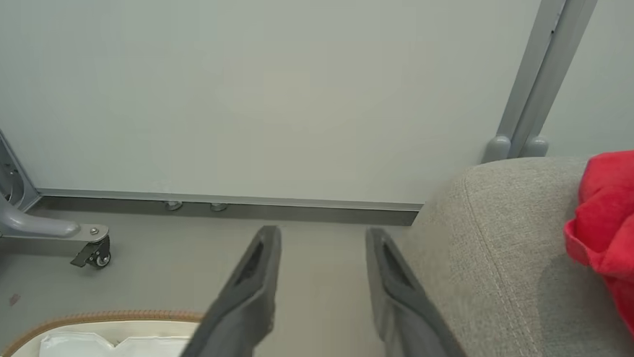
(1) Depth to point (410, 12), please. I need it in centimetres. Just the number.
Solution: 53.0
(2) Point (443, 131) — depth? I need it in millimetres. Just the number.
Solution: 631
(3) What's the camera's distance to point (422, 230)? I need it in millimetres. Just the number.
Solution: 381
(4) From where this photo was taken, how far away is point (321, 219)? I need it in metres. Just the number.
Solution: 0.790
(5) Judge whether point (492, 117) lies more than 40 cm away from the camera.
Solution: yes
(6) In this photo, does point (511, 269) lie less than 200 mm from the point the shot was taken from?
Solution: no
